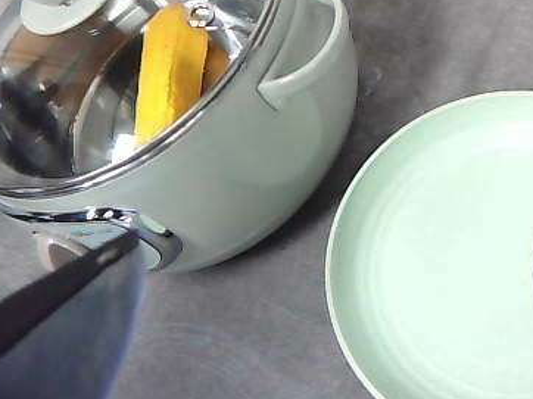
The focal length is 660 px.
Operator: Turned upside down, would this picture show the lid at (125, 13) on the gripper's left?
[A] yes [B] no
Robot: [B] no
Operator: If a vertical line through the gripper splits the frame and I delete the piece holding the lid, is it the left or right piece that gets deleted?
[A] left [B] right
Robot: [A] left
